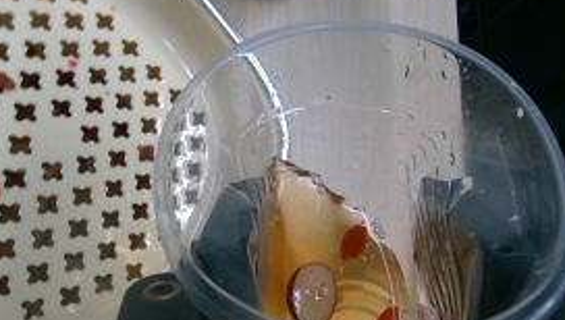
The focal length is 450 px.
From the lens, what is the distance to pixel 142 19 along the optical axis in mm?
185

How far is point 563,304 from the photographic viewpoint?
0.07 meters

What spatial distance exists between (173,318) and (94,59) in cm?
13.2

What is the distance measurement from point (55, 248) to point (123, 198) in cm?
2.9

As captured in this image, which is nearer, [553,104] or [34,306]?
[34,306]

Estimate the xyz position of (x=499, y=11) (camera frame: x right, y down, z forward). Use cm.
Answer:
(81.9, -55.9, 169.1)

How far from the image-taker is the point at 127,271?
16.5 cm

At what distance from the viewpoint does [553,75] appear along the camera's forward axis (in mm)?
1552

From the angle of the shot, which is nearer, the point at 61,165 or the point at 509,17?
the point at 61,165

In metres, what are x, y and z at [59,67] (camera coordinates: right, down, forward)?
(-0.078, -0.032, 0.164)

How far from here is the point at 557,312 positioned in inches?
2.55

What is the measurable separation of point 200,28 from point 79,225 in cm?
8.7

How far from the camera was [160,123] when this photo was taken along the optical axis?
18.4cm

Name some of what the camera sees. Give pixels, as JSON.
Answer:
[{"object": "clear plastic cup", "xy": [366, 217]}, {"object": "dark red slice", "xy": [312, 296]}]

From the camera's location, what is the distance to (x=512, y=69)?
5.481 ft

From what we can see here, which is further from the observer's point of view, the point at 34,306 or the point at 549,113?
the point at 549,113

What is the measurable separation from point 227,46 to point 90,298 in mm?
107

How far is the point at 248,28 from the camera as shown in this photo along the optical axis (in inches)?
14.17
